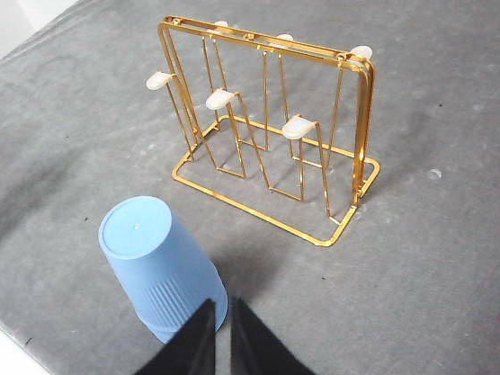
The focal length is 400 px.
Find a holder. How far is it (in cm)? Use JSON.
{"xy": [297, 129], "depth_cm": 32.6}
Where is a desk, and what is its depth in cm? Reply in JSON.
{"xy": [430, 298], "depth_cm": 36.3}
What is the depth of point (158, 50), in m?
0.711
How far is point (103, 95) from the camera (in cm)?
66.6
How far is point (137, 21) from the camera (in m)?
0.791
